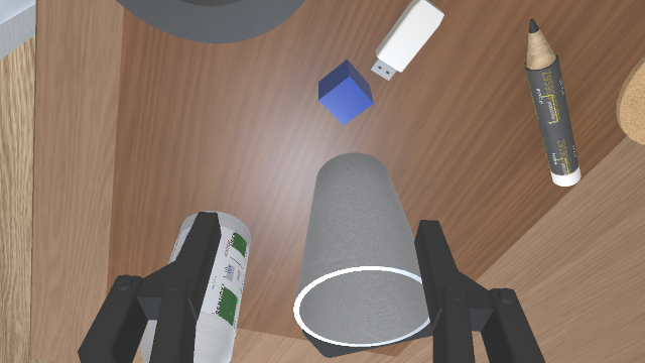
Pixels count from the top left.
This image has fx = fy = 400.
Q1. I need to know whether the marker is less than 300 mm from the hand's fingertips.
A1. yes

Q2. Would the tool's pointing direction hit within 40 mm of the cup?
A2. no

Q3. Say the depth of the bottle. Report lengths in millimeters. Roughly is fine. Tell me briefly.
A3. 281 mm from the camera.

